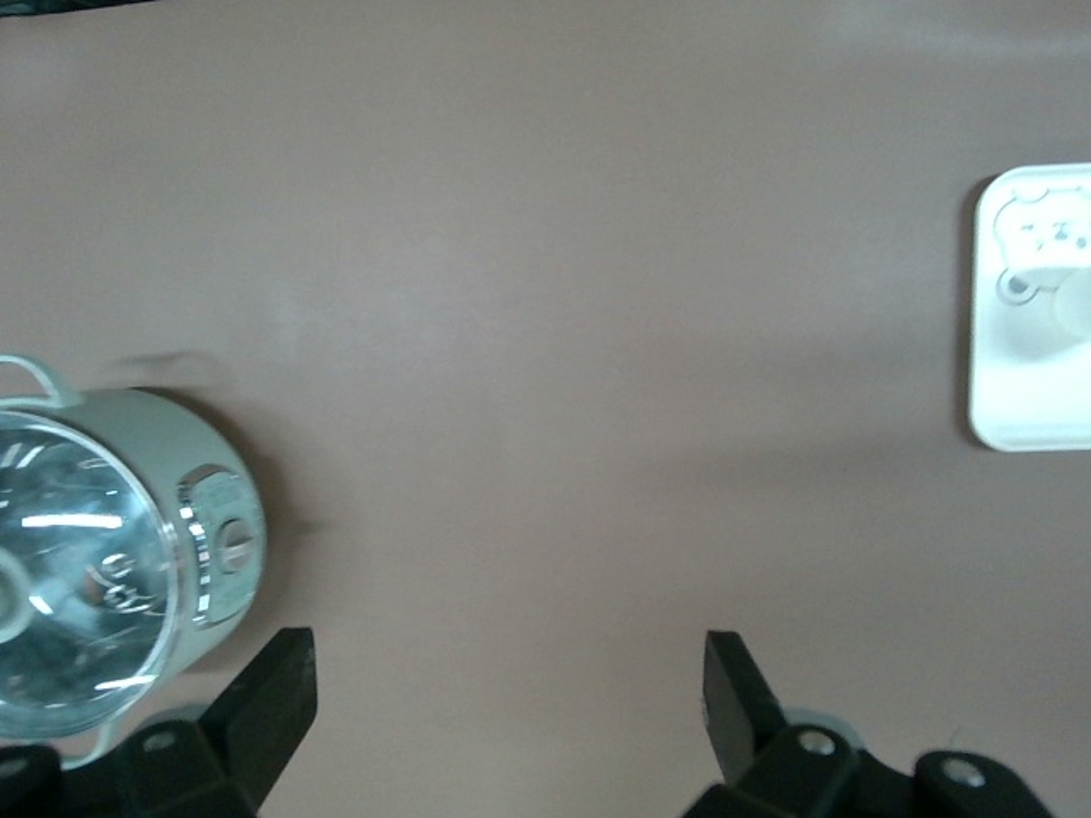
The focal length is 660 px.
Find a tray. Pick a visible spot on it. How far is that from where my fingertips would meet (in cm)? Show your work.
Where the fingertips would meet: at (509, 666), depth ≈ 16.4 cm
Tray: at (1025, 409), depth ≈ 53.1 cm
Ahead = object depth - fingertip depth = 53.1 - 16.4 = 36.7 cm
Right of the fingertips ≈ 39.5 cm
Down from the fingertips ≈ -6.8 cm
Total distance = √(ahead² + right² + down²) = √(36.7² + 39.5² + (-6.8)²) = 54.3 cm
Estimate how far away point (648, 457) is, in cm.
55.9
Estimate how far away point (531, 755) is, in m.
0.598
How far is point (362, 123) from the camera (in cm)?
54.3
